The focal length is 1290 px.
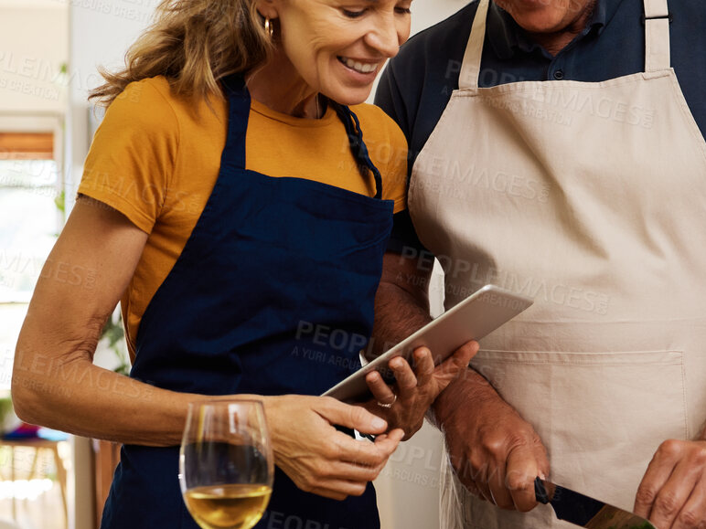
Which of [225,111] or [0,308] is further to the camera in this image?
[0,308]

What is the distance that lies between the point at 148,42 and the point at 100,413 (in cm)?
47

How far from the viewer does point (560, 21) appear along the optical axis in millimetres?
1792

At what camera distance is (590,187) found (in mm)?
1769

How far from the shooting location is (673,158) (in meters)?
1.72

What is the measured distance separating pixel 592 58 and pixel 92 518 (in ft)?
12.3

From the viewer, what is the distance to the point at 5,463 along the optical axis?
927cm

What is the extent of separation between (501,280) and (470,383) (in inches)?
5.8

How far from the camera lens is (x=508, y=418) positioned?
1.73 meters

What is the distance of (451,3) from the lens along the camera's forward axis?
3.33 meters

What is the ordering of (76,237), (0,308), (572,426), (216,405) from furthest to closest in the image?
(0,308), (572,426), (76,237), (216,405)

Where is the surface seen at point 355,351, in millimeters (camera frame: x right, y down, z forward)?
(4, 110, 1655)

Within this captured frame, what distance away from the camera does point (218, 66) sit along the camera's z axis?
161cm

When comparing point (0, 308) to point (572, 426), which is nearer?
point (572, 426)

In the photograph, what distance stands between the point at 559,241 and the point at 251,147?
460 millimetres

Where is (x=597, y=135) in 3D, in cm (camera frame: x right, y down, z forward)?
(34, -18, 176)

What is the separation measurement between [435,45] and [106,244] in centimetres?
71

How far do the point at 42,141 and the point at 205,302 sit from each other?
8934 mm

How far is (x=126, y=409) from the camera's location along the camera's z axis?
4.76 ft

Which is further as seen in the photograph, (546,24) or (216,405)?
(546,24)

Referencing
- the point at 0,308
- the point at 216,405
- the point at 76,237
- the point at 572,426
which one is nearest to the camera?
the point at 216,405

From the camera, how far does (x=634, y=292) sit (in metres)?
1.73

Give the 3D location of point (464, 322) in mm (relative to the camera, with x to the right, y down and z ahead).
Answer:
(127, 66, 1470)
